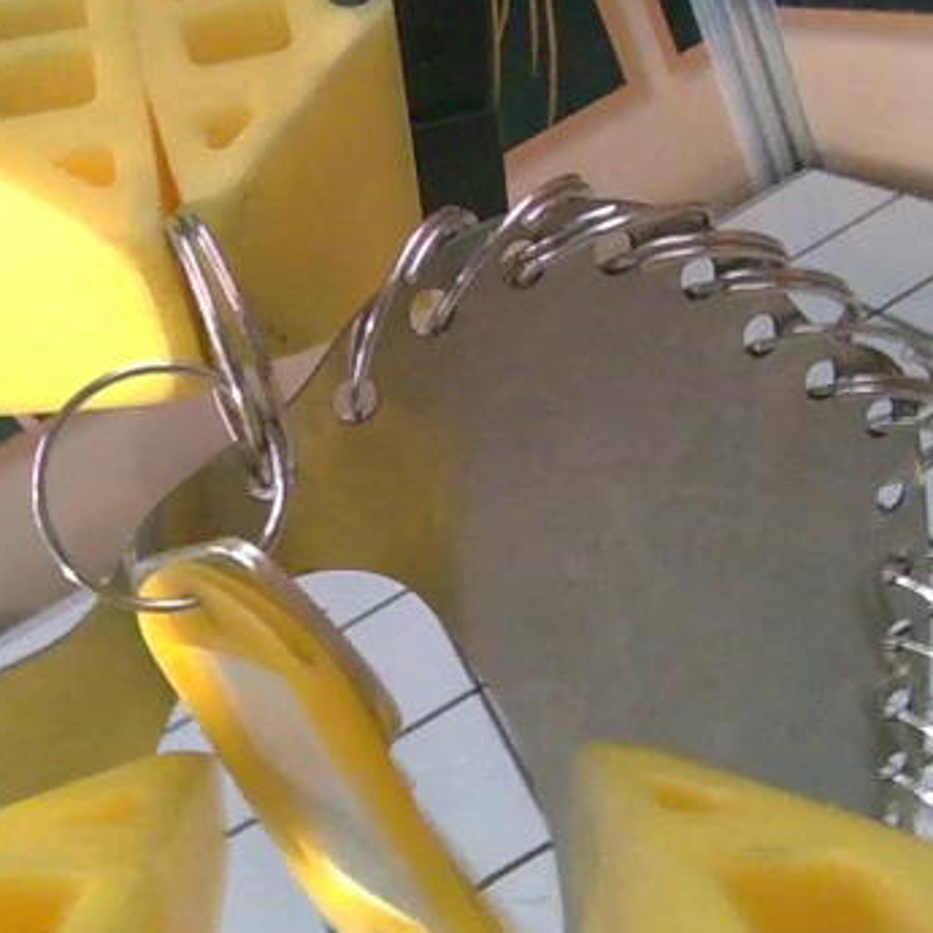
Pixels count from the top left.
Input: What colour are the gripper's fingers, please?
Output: Yellow
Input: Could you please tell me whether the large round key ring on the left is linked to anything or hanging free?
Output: Linked to other items
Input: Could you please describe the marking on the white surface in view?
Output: It is marked with a grid of thin dark lines.
